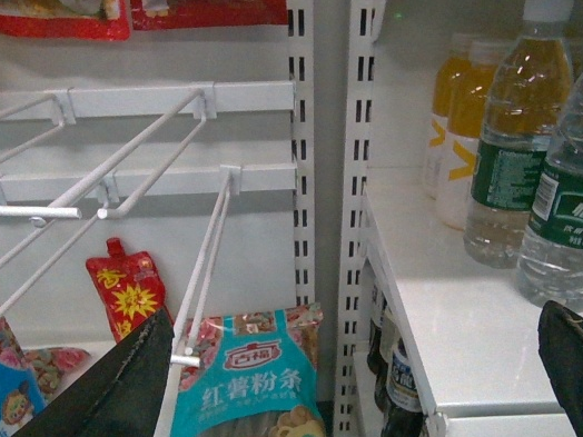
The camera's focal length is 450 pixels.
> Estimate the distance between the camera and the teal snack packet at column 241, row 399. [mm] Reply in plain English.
The z-distance from the camera to the teal snack packet at column 241, row 399 is 537 millimetres.
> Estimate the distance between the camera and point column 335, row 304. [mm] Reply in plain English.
The z-distance from the camera to point column 335, row 304 is 710 millimetres.
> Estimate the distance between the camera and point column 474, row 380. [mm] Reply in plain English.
The z-distance from the camera to point column 474, row 380 is 293 millimetres.
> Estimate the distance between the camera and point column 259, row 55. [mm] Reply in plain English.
The z-distance from the camera to point column 259, row 55 is 501 millimetres.
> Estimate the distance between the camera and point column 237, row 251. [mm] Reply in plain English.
The z-distance from the camera to point column 237, row 251 is 632 millimetres.
